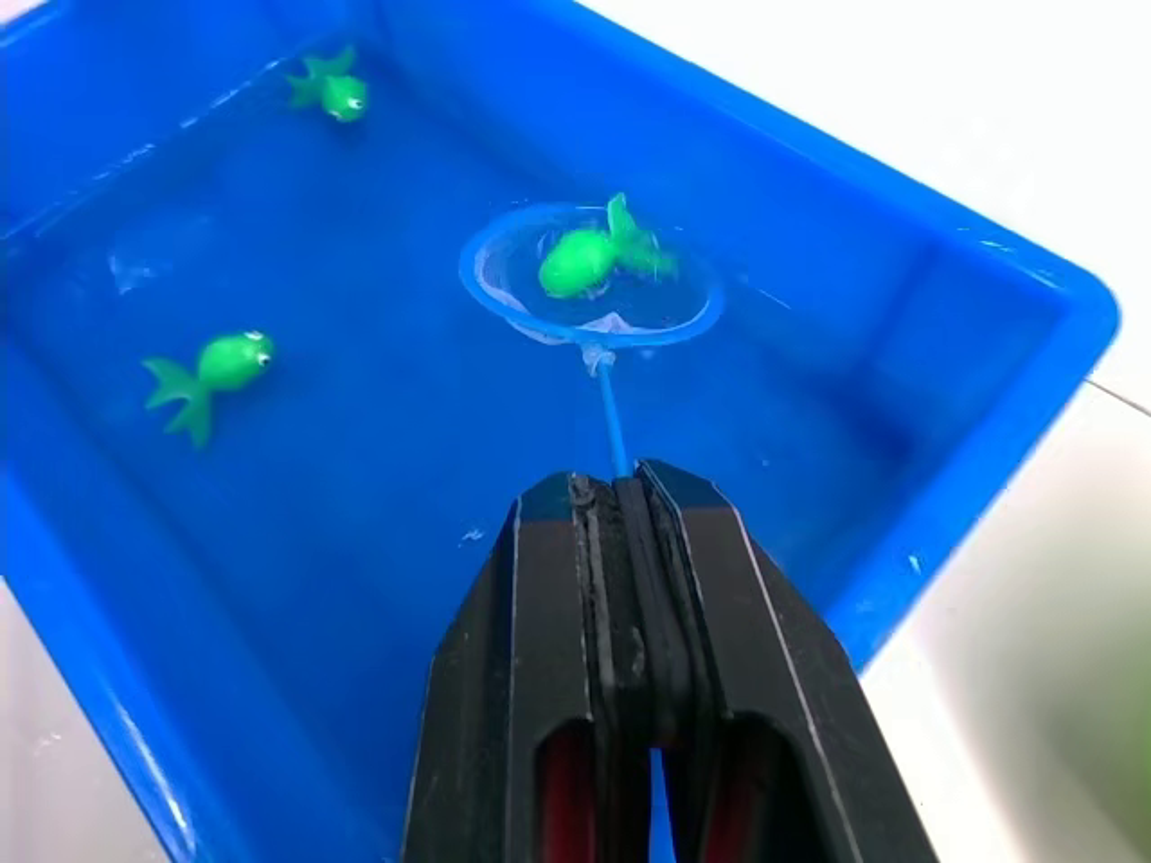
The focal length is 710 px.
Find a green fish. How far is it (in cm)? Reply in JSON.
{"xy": [585, 261], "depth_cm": 19.6}
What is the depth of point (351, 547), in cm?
17.9
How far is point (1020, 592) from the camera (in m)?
0.171
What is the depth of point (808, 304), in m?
0.187
